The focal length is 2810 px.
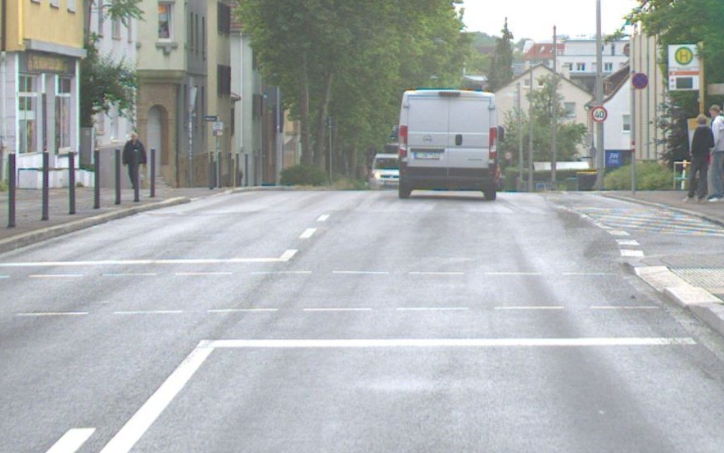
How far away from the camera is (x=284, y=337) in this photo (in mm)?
17698

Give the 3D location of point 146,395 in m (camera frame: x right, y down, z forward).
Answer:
(-1.08, 0.84, 14.19)

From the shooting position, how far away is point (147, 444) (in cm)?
1222

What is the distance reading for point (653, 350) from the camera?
54.4 ft

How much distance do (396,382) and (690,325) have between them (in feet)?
13.2

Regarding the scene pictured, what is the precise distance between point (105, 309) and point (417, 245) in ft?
29.7

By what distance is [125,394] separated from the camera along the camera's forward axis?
48.2 ft

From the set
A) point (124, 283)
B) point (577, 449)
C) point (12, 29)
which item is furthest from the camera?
point (12, 29)

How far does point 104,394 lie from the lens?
14.5 m

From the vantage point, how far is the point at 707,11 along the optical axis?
66.5m

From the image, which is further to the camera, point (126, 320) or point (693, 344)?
point (126, 320)

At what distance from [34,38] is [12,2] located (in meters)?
0.98

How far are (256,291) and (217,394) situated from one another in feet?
27.4

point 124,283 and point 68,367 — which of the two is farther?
point 124,283

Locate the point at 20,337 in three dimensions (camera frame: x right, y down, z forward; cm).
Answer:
(-218, 71, 1814)

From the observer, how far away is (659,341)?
17.3 meters

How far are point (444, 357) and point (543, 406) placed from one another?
2615 millimetres

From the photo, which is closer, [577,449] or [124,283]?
[577,449]

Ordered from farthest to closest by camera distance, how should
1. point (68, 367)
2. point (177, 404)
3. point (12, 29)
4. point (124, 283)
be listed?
1. point (12, 29)
2. point (124, 283)
3. point (68, 367)
4. point (177, 404)

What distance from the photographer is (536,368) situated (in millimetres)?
15610

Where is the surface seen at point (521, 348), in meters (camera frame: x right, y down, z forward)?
(0.95, 0.72, 16.72)

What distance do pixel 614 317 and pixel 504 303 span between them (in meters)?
1.59

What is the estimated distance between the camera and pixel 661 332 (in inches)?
713
